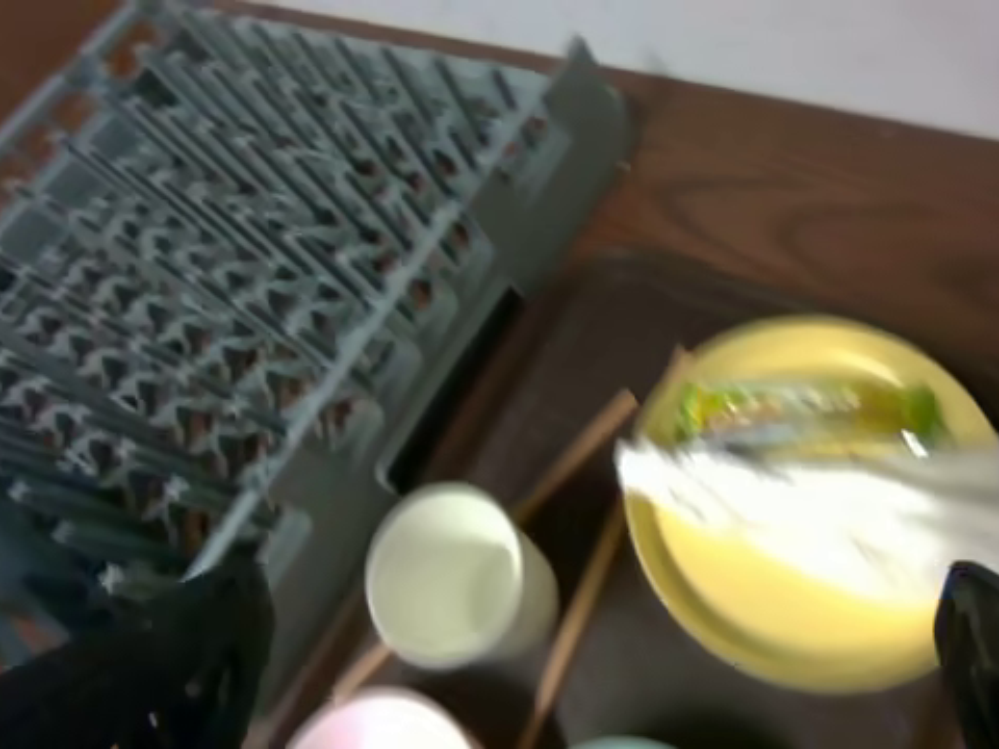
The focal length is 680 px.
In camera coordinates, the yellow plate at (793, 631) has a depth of 32.5 cm.
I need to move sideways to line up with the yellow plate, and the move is 9.5 cm right.
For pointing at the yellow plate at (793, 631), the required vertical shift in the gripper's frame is down.
